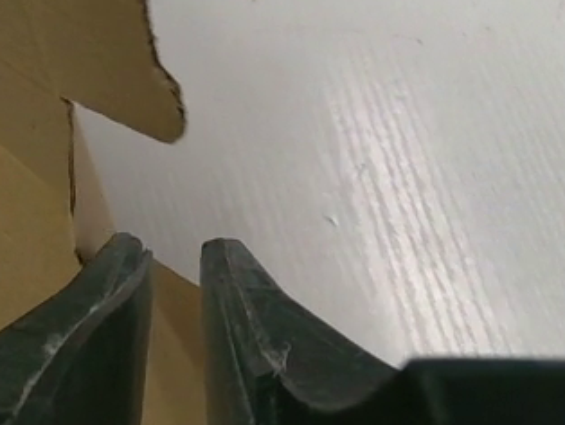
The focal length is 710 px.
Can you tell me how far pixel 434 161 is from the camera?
0.270 m

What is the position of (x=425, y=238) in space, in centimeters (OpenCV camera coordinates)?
(5.0, 0.9, 26.2)

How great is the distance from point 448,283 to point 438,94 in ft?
0.238

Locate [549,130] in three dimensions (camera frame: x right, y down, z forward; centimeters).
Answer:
(9.4, -3.0, 26.5)

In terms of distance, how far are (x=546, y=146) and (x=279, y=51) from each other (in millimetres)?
108

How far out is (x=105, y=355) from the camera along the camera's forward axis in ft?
0.293

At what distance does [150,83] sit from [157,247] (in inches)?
6.78

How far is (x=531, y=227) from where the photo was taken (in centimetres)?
25.7

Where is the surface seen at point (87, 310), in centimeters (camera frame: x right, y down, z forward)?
(-2.7, 1.4, 9.7)

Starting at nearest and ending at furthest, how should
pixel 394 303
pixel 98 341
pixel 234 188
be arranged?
1. pixel 98 341
2. pixel 394 303
3. pixel 234 188

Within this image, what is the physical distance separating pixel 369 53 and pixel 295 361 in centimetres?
22.2

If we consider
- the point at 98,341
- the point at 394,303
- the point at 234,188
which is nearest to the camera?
the point at 98,341

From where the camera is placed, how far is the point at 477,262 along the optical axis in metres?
0.256

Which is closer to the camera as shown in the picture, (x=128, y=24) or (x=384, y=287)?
(x=128, y=24)

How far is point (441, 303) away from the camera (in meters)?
0.254

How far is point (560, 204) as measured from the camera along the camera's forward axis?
257mm

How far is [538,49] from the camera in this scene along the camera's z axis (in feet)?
0.903

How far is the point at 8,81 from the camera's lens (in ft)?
0.545

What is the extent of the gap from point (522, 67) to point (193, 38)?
0.133m

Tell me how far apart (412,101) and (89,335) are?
21.2 centimetres

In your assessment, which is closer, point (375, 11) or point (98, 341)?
point (98, 341)

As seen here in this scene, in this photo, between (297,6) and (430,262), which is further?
(297,6)

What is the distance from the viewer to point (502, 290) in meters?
0.252
